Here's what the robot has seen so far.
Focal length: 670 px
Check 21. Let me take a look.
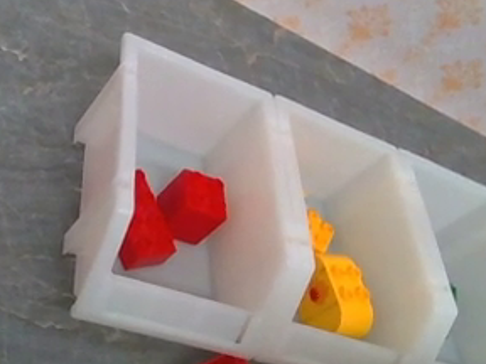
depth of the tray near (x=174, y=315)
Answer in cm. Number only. 37.8
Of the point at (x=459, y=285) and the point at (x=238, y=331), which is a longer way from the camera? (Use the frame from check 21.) point at (x=459, y=285)
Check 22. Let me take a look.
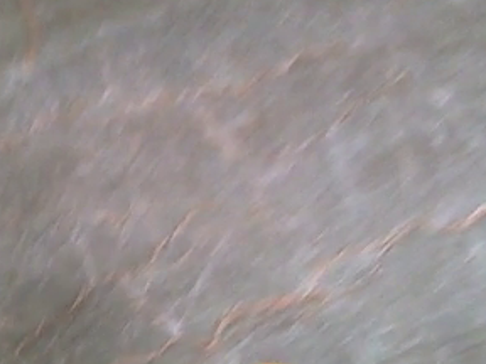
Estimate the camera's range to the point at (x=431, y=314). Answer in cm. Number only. 17.7
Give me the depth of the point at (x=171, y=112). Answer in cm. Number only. 16.4
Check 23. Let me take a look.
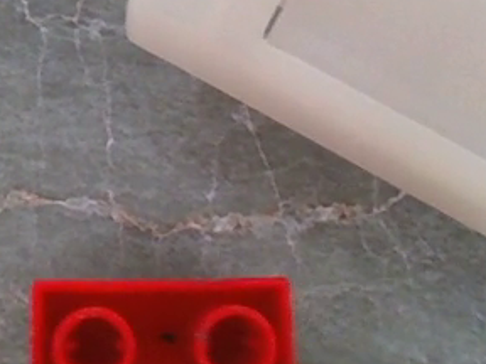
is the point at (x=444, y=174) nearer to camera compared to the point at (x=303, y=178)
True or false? true
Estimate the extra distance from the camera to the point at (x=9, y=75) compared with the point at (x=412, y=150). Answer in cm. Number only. 2.5
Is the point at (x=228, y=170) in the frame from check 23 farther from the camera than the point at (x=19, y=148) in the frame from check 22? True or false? false
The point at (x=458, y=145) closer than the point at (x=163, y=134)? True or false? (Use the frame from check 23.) true
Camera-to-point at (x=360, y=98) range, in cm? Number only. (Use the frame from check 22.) 18.1
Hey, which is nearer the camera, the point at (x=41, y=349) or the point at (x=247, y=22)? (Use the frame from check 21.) point at (x=41, y=349)
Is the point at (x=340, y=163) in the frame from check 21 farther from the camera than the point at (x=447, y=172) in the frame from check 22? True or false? true
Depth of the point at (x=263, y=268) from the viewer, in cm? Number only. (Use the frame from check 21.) 41.3
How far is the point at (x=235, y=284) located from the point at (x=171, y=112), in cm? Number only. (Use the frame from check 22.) 4.5
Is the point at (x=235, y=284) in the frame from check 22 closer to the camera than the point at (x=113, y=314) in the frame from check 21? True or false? true
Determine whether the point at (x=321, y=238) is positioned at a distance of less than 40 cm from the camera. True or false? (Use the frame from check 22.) true
